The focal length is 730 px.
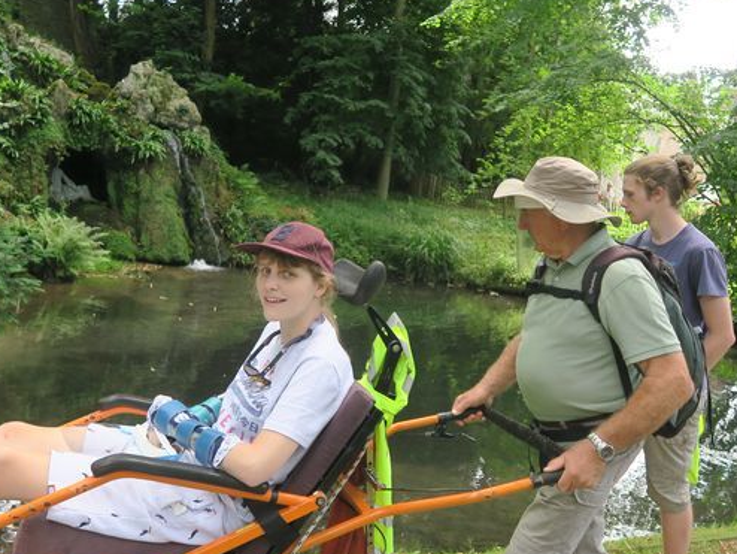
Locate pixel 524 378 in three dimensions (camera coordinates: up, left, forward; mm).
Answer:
(-348, -535, 2490)

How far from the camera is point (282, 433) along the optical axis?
2.19 m

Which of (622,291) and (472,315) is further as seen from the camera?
(472,315)

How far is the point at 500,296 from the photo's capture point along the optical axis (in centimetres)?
1773

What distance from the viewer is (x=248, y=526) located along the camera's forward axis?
2.17 m

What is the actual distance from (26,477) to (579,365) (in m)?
1.71

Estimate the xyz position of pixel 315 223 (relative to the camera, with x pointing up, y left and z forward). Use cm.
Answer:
(151, 149, 2071)

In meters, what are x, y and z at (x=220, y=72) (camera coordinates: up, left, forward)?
(7.15, 5.19, 25.89)

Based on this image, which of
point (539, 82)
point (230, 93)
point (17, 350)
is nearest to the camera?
point (17, 350)

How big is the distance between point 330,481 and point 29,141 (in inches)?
572

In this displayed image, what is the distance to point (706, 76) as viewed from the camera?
12.9m

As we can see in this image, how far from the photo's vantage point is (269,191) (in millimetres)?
23024

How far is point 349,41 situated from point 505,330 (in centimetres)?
1447

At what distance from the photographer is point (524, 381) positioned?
2.49 meters

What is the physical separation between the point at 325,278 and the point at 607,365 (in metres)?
0.97

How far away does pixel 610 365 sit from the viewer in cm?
230

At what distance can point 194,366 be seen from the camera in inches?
360

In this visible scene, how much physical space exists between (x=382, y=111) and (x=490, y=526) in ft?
70.7

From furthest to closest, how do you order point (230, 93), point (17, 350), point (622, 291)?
point (230, 93) > point (17, 350) > point (622, 291)

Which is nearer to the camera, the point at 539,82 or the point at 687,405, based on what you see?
the point at 687,405

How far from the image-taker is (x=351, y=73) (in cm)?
2447

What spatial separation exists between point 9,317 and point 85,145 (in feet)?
40.5

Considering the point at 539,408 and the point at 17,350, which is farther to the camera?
the point at 17,350
